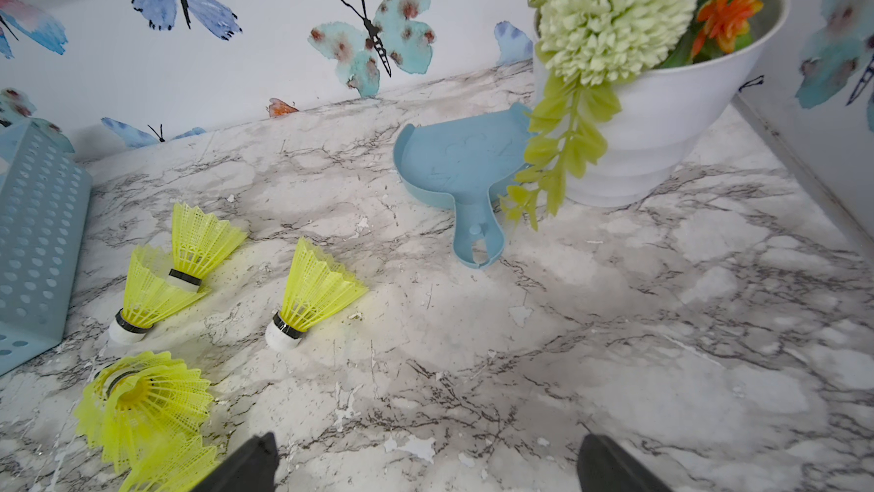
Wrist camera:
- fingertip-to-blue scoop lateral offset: Right by 4 centimetres.
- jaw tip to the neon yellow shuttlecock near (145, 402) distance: 24 centimetres.
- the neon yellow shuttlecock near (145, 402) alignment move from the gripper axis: Left by 19 centimetres / down by 9 centimetres.
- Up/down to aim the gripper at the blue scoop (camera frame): Up.
